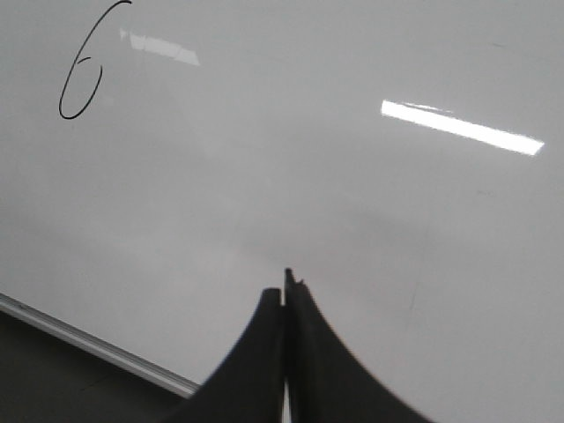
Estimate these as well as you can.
In the real scene, the surface at column 190, row 331 and the surface at column 521, row 52 are separated by 0.344 meters, point to point.
The depth of the surface at column 411, row 328 is 0.334 meters.
Of the surface at column 332, row 119 and the surface at column 190, row 331, the one sitting further away is the surface at column 190, row 331.
The distance between the lens and the surface at column 519, row 194 is 0.306 meters.
The z-distance from the camera to the surface at column 494, row 76 is 0.303 meters.
